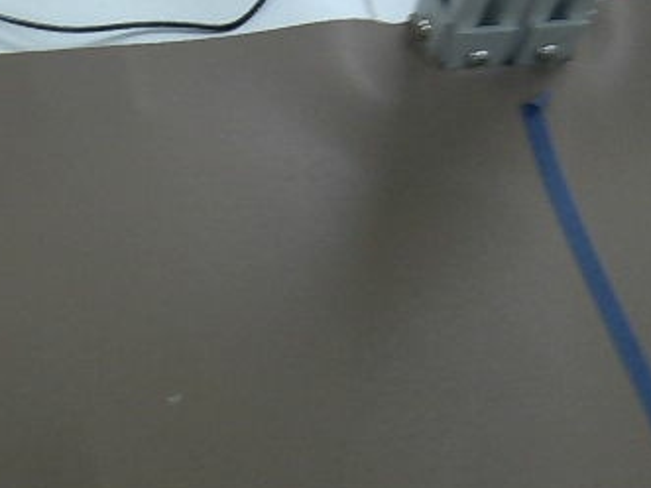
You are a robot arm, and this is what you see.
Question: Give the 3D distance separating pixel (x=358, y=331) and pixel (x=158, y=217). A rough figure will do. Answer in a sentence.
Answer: The straight-line distance between pixel (x=358, y=331) and pixel (x=158, y=217) is 84 millimetres.

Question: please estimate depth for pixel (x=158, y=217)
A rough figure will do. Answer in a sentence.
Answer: From the viewpoint of this photo, pixel (x=158, y=217) is 330 millimetres away.

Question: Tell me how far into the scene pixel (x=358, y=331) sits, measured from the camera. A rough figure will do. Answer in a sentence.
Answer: Measured from the camera, pixel (x=358, y=331) is 323 millimetres away.

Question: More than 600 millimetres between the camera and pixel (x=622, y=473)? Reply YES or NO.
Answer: NO

